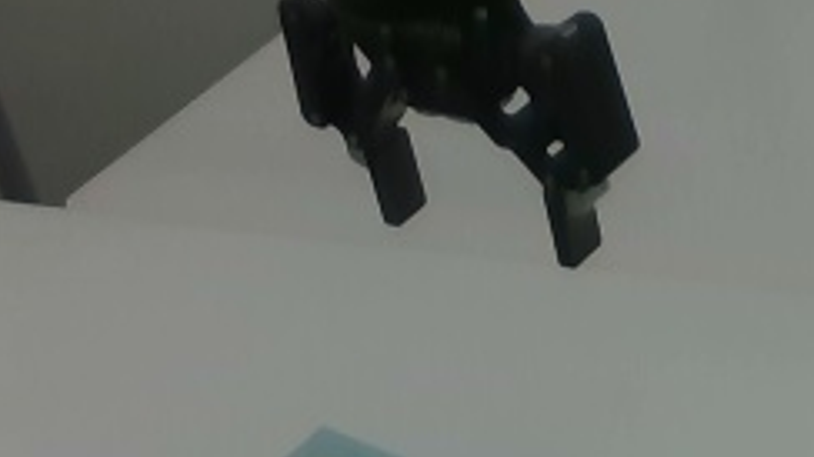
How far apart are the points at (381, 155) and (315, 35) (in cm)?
5.6
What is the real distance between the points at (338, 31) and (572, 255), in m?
0.128
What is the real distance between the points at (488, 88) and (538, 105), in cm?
2.1
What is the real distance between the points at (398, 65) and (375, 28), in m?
0.018
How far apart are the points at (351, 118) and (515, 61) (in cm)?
9.5
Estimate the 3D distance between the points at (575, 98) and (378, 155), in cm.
12.2
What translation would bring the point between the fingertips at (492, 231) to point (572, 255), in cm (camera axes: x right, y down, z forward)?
3.4, 1.2, -3.4
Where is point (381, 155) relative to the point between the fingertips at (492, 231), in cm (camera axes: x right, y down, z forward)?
-4.5, -3.1, 0.0
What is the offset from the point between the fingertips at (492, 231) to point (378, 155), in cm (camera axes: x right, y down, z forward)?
-4.6, -3.1, -0.2
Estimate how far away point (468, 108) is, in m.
0.757
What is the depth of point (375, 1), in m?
0.722
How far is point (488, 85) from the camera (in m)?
0.753
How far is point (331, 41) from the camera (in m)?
0.799
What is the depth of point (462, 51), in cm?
74.9
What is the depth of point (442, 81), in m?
0.753
